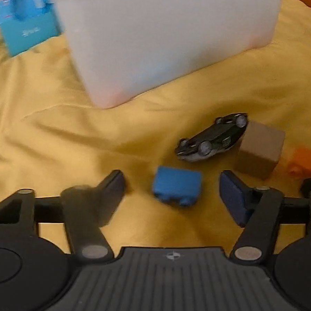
Operator: Any idea how wide the blue block seen at x=177, y=185 is?
Robot: 3.3cm
Operator: Determine the length of the toy car seen at x=212, y=137.
Robot: 6.2cm
